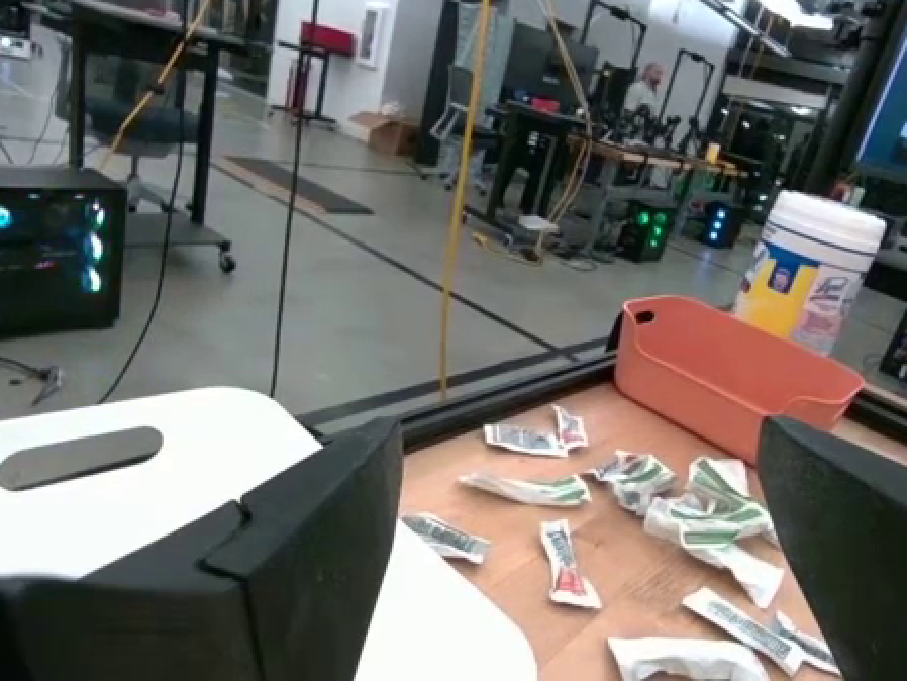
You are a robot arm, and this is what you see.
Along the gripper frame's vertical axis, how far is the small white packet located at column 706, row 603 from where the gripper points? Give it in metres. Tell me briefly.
It's 0.205 m down in the gripper's frame.
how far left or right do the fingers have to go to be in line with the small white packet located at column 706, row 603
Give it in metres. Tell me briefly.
From here, 0.091 m to the right.
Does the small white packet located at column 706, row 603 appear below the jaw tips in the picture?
Yes.
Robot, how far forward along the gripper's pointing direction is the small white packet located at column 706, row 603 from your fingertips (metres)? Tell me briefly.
0.181 m or so.
